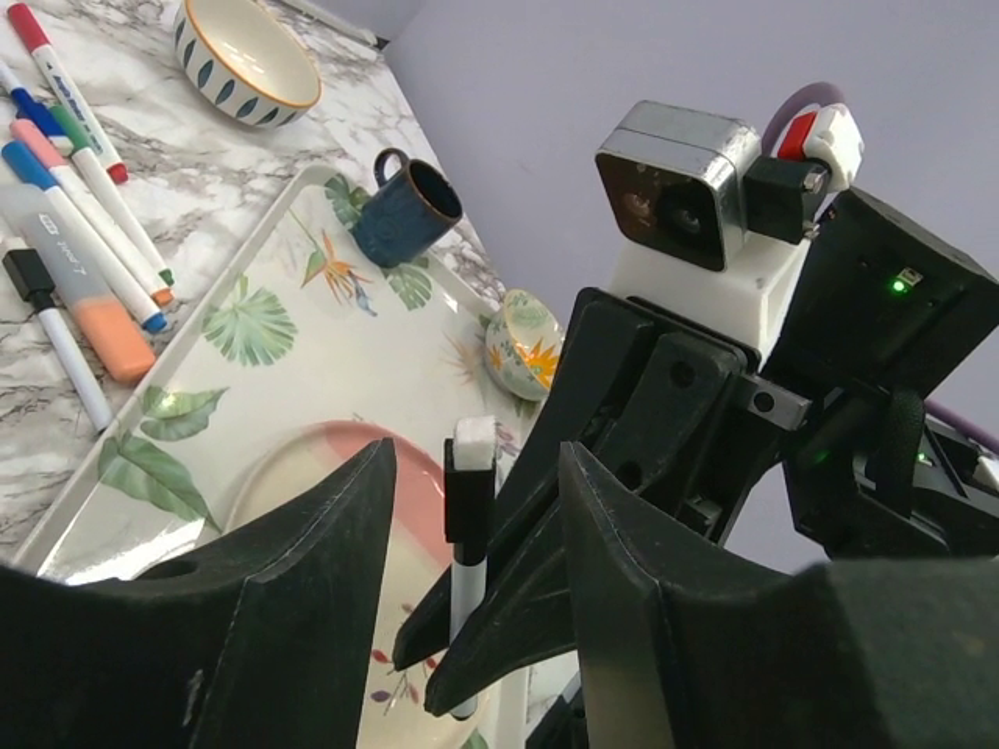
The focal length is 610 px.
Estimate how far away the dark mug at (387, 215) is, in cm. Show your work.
Physical size: about 9.2 cm
Endpoints: (358, 242), (437, 171)
Size in pixels = sqrt((437 - 358)^2 + (242 - 171)^2) = 106 px
Depth = focal length * physical size / size in pixels = 610 * 9.2 / 106 = 52.9 cm
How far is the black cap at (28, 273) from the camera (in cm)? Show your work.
Physical size: about 3.2 cm
Endpoints: (15, 249), (46, 307)
Size in pixels = sqrt((46 - 15)^2 + (307 - 249)^2) = 66 px
Depth = focal length * physical size / size in pixels = 610 * 3.2 / 66 = 29.6 cm
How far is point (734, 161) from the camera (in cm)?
15.9
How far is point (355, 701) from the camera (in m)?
0.111
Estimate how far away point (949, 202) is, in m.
0.539
